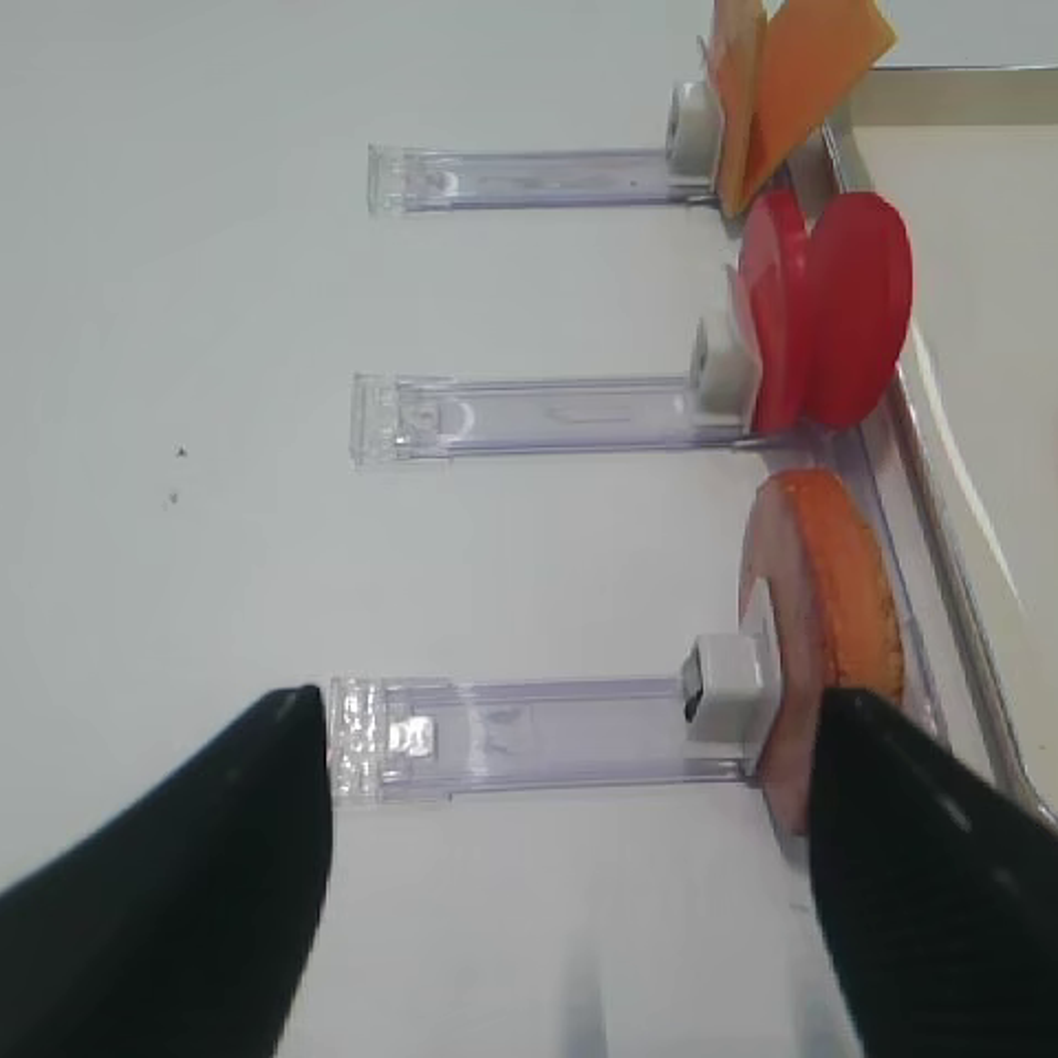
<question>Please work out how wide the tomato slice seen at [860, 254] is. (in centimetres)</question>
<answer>Roughly 2.8 centimetres.</answer>
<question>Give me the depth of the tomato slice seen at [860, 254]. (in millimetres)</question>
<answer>The depth is 349 millimetres.</answer>
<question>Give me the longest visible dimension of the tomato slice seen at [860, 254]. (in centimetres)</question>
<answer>7.6 centimetres end to end.</answer>
